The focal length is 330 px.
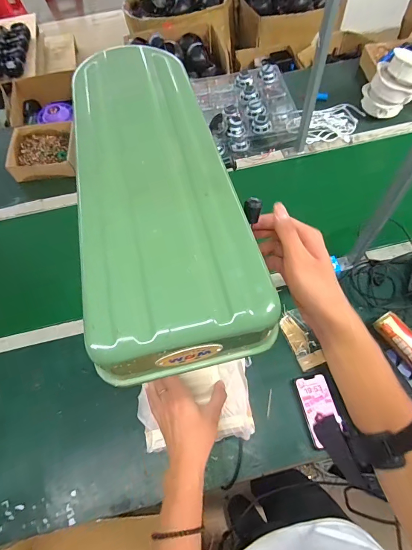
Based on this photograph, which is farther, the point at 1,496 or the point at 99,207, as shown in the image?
the point at 1,496

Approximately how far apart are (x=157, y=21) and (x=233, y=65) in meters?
0.502

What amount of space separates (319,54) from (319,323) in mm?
788

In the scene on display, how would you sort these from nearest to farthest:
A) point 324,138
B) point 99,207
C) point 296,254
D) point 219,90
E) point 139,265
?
point 139,265
point 99,207
point 296,254
point 324,138
point 219,90

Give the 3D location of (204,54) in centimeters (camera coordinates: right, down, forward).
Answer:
(-0.9, -105.2, 157.5)

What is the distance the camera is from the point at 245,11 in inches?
79.83

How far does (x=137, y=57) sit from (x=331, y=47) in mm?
2216

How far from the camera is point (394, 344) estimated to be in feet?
2.441

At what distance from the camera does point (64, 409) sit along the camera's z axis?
2.436 feet

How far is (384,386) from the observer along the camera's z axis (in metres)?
0.331

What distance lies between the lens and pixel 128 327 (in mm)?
218

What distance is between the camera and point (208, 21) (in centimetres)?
165.6

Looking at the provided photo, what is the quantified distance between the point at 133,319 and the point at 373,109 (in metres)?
1.240

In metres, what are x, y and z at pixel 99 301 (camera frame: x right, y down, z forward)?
(-0.074, 0.018, 0.228)

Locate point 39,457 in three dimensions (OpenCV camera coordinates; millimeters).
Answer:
(-362, 395, 714)

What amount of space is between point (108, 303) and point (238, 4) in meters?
2.574

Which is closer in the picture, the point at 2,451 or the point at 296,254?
the point at 296,254

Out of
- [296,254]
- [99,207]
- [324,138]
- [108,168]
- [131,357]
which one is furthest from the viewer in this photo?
[324,138]

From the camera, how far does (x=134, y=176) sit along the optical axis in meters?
0.288

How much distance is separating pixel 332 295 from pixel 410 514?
24.0cm

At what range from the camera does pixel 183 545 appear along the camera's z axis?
0.383 metres

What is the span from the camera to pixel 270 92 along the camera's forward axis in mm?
1179

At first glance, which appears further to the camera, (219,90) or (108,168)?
(219,90)
